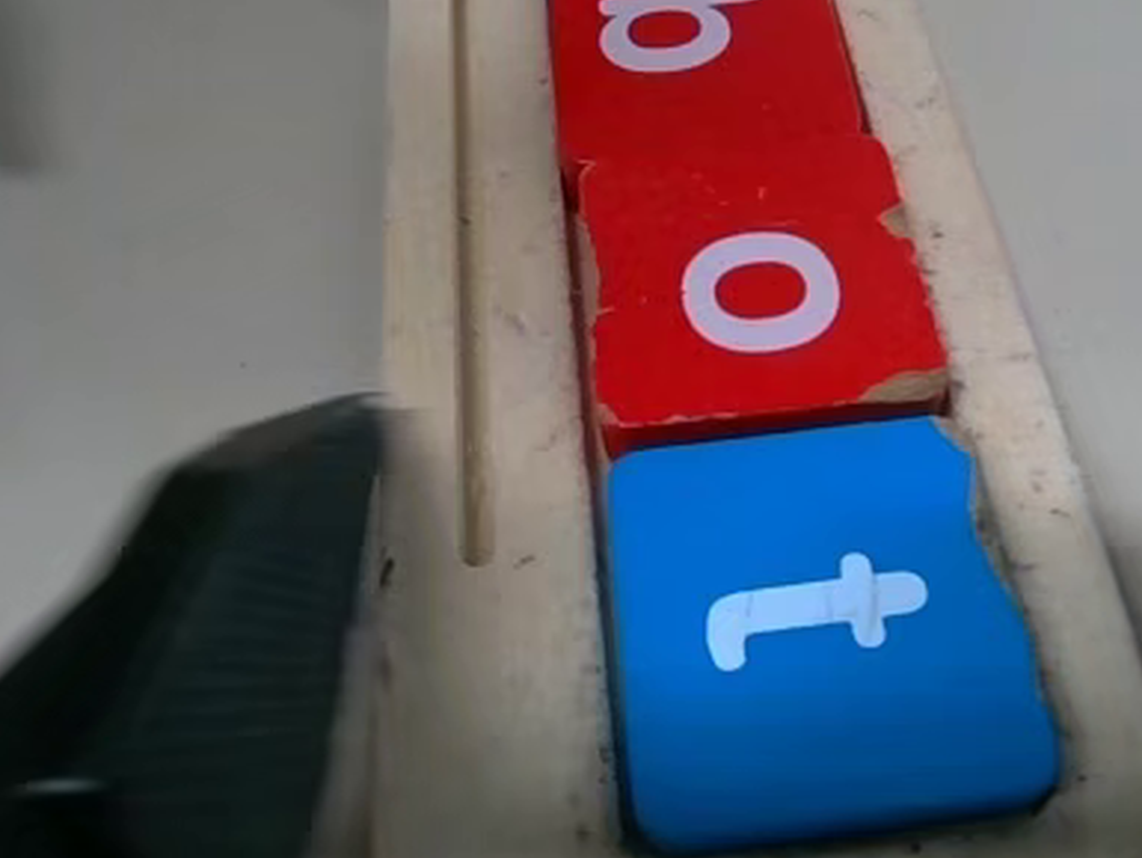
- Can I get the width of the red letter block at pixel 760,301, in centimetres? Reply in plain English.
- Around 3.0 centimetres, I'd say.
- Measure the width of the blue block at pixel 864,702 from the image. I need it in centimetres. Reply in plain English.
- It measures about 3.0 centimetres.
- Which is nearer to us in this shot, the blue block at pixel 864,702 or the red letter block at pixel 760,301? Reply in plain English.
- The blue block, it seems.
